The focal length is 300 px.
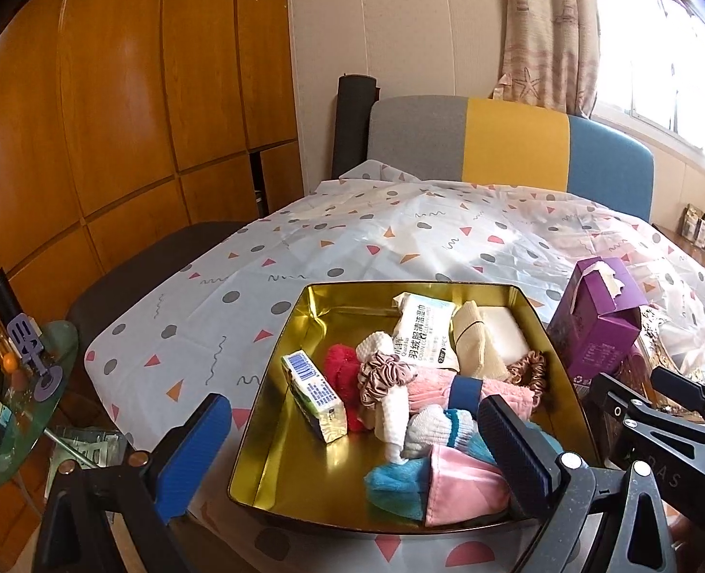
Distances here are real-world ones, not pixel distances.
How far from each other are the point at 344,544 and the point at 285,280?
15.75 inches

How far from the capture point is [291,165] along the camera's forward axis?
4.723 feet

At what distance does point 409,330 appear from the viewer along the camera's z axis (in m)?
0.303

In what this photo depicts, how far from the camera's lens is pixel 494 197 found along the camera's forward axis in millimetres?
857

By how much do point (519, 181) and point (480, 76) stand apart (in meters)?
0.533

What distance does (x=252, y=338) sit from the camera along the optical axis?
0.371 meters

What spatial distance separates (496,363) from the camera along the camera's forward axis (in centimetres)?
25.9

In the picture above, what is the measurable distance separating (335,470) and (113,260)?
90.1 cm

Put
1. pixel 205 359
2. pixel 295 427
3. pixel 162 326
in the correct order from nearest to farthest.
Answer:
1. pixel 295 427
2. pixel 205 359
3. pixel 162 326

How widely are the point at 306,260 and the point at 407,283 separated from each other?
227mm

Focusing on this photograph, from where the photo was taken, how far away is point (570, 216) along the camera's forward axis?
2.235 feet

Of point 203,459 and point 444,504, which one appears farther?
point 444,504

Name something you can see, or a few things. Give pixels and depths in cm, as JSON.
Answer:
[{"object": "pink cloth", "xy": [462, 487], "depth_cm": 14.9}, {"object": "gold tin", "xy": [278, 370], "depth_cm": 27.7}]

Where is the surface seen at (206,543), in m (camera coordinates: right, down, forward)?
(-0.122, 0.207, 0.151)

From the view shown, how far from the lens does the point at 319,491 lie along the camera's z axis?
19.9 centimetres

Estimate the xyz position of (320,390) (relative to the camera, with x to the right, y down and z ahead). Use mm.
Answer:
(-26, 84, 228)

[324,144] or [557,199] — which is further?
[324,144]

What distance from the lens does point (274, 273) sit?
0.505 m
